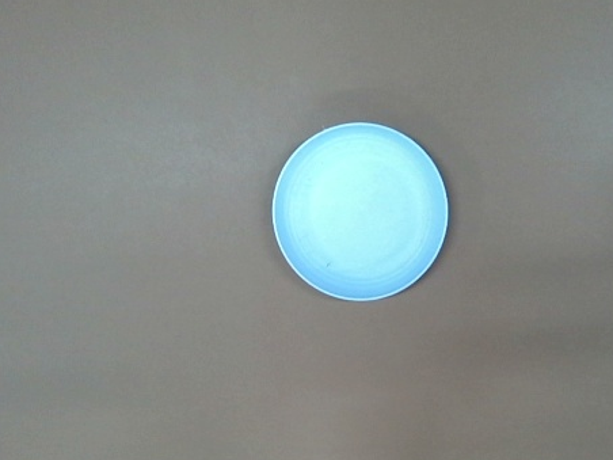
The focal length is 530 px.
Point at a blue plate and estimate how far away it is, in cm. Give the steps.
Position in the image: (360, 209)
Opposite edges: (360, 122), (360, 300)
Size in pixels = 300 - 122 = 178 px
Physical size ~ 20.0 cm
Distance = focal length * physical size / size in pixels = 530 * 20.0 / 178 = 59.6 cm
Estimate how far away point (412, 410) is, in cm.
66.8
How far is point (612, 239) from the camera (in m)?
0.616
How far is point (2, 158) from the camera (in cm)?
61.9
